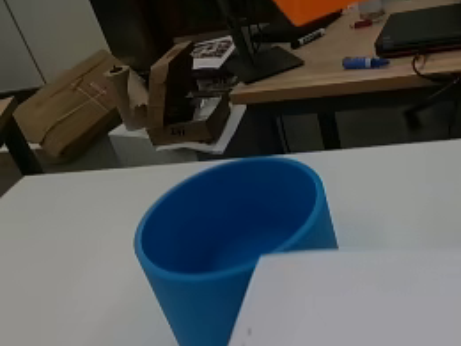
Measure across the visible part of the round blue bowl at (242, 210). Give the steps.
Real span ≈ 16.9 cm
Edges: (164, 309), (303, 165)
Span in the image = √((303 − 164)² + (309 − 165)²) = 200 px
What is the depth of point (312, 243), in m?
0.411
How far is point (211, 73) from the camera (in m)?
1.807
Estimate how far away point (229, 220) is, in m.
0.541
